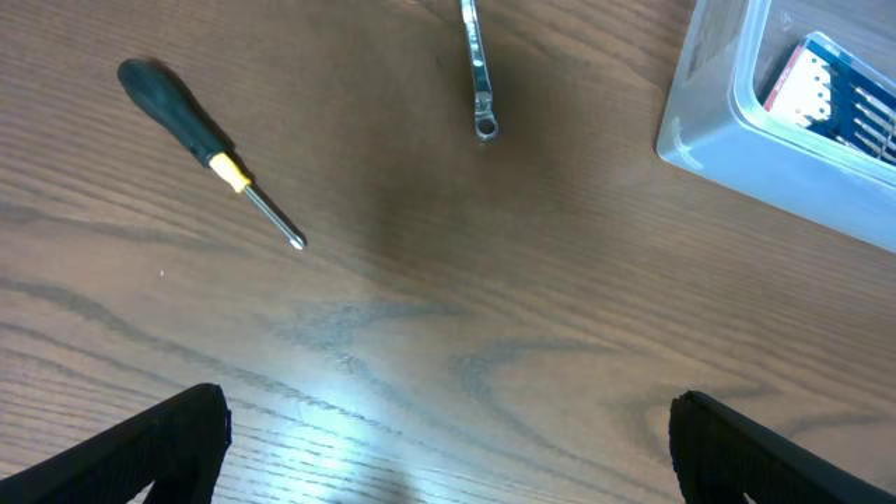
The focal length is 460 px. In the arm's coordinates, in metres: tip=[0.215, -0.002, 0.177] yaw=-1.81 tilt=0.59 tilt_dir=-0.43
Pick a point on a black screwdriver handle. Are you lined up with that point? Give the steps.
Black screwdriver handle: at (157, 91)
Spot straight below the gripper: (410, 342)
Offset right in the picture ~ -0.151 m
Offset up in the picture ~ 0.145 m
Picture right, in the arm's axes = (cos(yaw), sin(yaw)) = (cos(-1.81), sin(-1.81)) = (-0.237, -0.972)
Picture up, in the arm's axes = (-sin(yaw), cos(yaw)) = (0.972, -0.237)
Move = offset right * picture right + offset up * picture up = -0.151 * (-0.237, -0.972) + 0.145 * (0.972, -0.237) = (0.177, 0.112) m
Goal = tip + move = (0.215, -0.002) + (0.177, 0.112) = (0.392, 0.110) m
Length of the move = sqrt(0.177**2 + 0.112**2) = 0.209 m
Lined up (within 0.02 m)? 0.209 >= 0.02, so no
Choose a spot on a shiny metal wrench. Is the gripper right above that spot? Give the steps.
Shiny metal wrench: at (486, 123)
Spot straight below the gripper: (410, 342)
Offset right in the picture ~ 0.047 m
Offset up in the picture ~ 0.141 m
Picture right, in the arm's axes = (cos(yaw), sin(yaw)) = (cos(-1.81), sin(-1.81)) = (-0.237, -0.972)
Picture up, in the arm's axes = (-sin(yaw), cos(yaw)) = (0.972, -0.237)
Move = offset right * picture right + offset up * picture up = 0.047 * (-0.237, -0.972) + 0.141 * (0.972, -0.237) = (0.126, -0.079) m
Goal = tip + move = (0.215, -0.002) + (0.126, -0.079) = (0.341, -0.081) m
Length of the move = sqrt(0.126**2 + (-0.079)**2) = 0.149 m
Lined up (within 0.02 m)? 0.149 >= 0.02, so no
